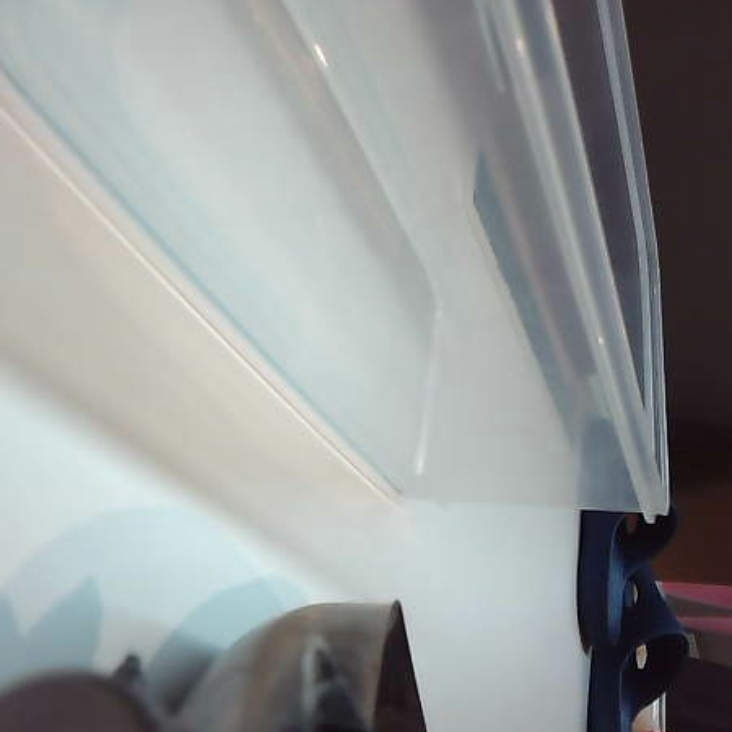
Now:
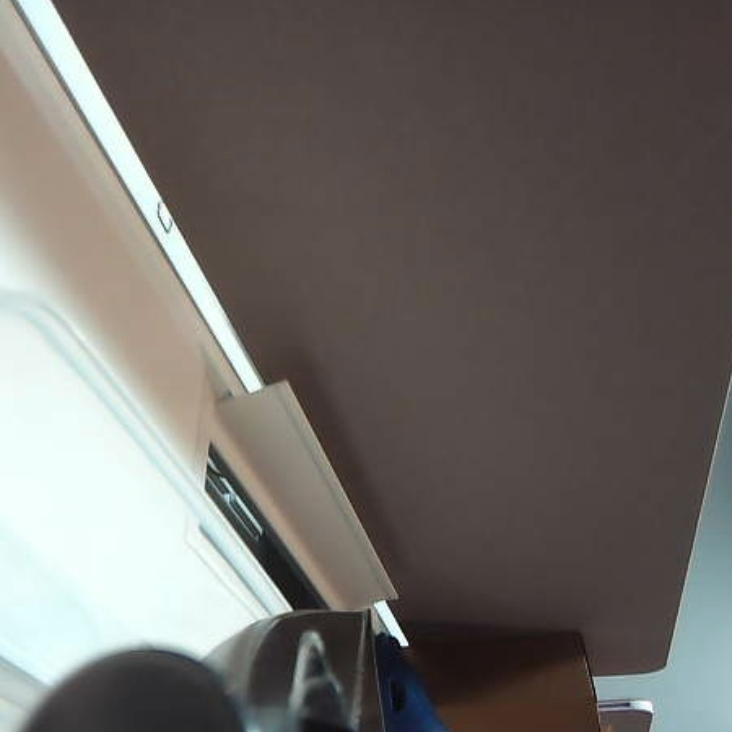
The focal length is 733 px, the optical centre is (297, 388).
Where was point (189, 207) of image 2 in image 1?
out of view
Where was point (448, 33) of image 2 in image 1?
out of view
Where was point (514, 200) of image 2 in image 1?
out of view
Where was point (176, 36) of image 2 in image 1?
out of view
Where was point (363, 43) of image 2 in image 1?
out of view
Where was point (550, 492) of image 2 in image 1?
out of view
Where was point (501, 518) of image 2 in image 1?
out of view
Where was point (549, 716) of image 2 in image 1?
out of view
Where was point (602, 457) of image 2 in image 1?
out of view
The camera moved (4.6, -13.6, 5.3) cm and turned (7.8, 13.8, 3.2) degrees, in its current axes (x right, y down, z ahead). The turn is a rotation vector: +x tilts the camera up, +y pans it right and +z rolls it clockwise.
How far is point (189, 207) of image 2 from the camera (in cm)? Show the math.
Same point in image 1: out of view, so can't triangulate
Estimated depth ≈ 40.0 cm
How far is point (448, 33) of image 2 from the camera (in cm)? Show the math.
Same point in image 1: out of view, so can't triangulate
Estimated depth ≈ 31.3 cm
